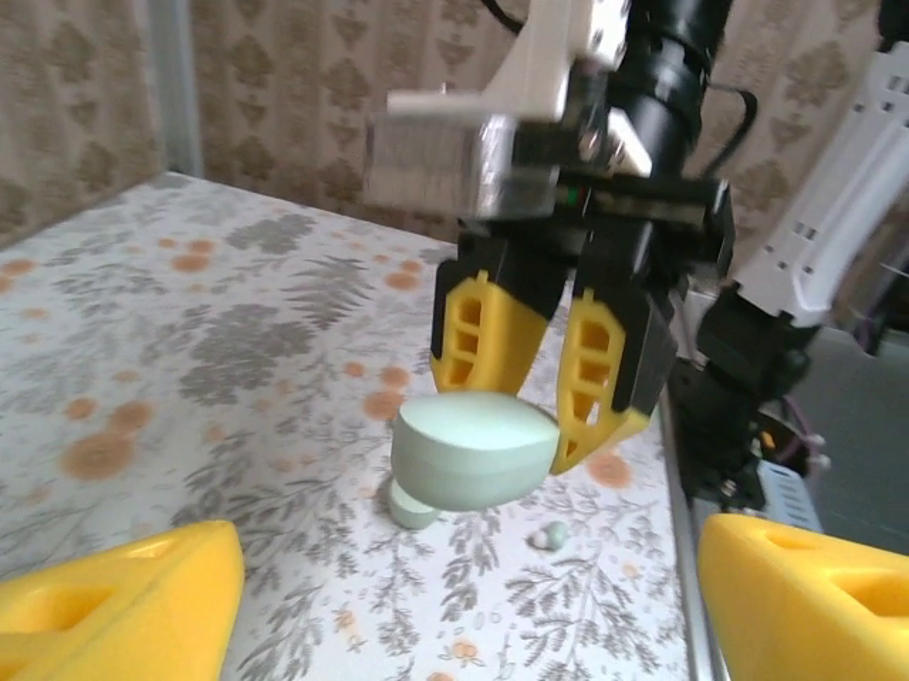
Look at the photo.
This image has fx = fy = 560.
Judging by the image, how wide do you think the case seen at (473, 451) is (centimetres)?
5.2 centimetres.
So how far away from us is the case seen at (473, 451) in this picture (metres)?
0.156 metres.
